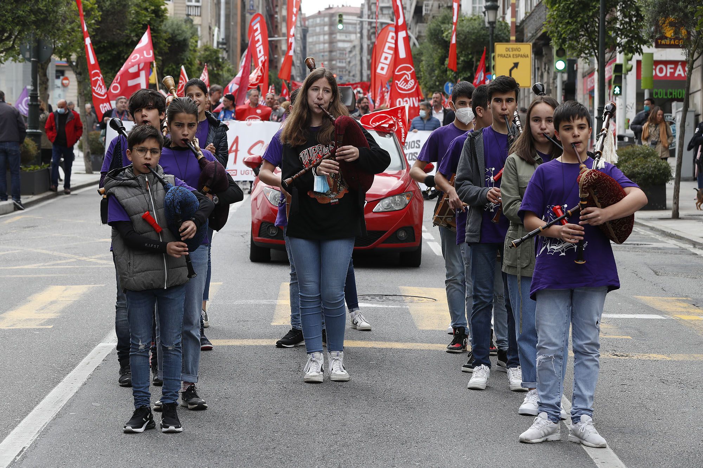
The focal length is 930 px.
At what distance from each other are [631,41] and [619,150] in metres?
3.03

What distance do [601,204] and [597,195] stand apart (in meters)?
0.05

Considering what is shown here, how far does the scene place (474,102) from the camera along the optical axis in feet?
20.4

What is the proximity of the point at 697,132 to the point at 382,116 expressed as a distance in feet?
35.0

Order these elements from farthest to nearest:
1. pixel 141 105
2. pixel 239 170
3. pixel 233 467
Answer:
pixel 239 170 > pixel 141 105 > pixel 233 467

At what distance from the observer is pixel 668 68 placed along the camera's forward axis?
31453 millimetres

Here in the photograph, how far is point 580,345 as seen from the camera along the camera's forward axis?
465 cm

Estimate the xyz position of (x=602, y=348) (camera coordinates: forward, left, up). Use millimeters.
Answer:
(6918, -1858, -850)

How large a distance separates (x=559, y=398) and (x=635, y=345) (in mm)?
2640

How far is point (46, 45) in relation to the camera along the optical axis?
21.1 m

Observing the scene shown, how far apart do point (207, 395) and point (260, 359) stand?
39.1 inches

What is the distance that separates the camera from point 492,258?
584 cm

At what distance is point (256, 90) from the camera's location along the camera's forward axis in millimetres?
20094

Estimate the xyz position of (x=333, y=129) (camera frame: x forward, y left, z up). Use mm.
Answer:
(5773, 114, 647)

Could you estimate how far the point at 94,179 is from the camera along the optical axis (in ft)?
88.2

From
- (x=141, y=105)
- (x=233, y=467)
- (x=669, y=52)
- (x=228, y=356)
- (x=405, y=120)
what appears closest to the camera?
(x=233, y=467)

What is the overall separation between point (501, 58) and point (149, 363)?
75.9 ft

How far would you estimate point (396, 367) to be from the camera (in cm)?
632

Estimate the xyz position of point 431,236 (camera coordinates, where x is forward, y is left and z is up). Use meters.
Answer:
(14.23, -1.21, -0.04)

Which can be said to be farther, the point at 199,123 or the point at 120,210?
the point at 199,123

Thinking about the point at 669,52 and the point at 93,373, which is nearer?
the point at 93,373

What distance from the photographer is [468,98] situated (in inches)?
266

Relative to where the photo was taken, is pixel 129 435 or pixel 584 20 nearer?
pixel 129 435
